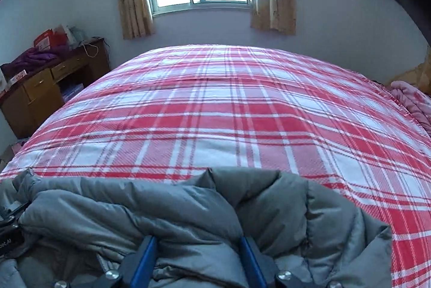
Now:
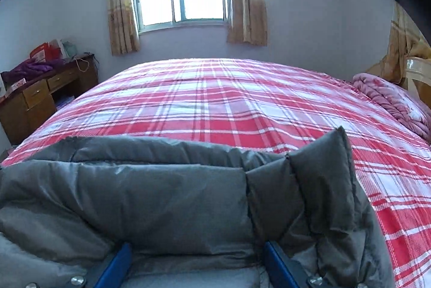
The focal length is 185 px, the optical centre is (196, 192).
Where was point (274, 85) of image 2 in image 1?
[329, 99]
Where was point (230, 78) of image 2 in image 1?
[273, 81]
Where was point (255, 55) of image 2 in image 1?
[284, 44]
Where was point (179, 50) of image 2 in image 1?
[199, 34]
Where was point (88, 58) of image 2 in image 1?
[98, 43]
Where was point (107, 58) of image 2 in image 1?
[119, 42]
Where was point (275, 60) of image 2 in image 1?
[304, 51]
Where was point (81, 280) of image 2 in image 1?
on the gripper
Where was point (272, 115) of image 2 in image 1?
[352, 182]
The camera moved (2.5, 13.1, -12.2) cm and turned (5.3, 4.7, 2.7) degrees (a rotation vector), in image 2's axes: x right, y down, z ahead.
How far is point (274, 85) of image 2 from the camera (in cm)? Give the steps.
Same point in image 1: (329, 99)
Lens distortion: too large to triangulate
Depth ≈ 44.7 cm
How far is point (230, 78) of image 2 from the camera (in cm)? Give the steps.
Same point in image 1: (273, 81)
Lens distortion: too large to triangulate
Depth ≈ 48.4 cm
